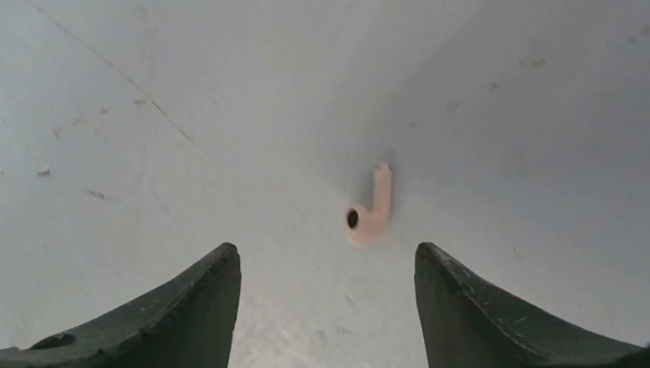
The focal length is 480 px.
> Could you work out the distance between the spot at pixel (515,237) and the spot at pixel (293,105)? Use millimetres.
roughly 96 millimeters
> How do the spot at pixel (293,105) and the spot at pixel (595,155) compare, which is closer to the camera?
the spot at pixel (595,155)
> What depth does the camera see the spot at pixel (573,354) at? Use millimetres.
roughly 65 millimeters
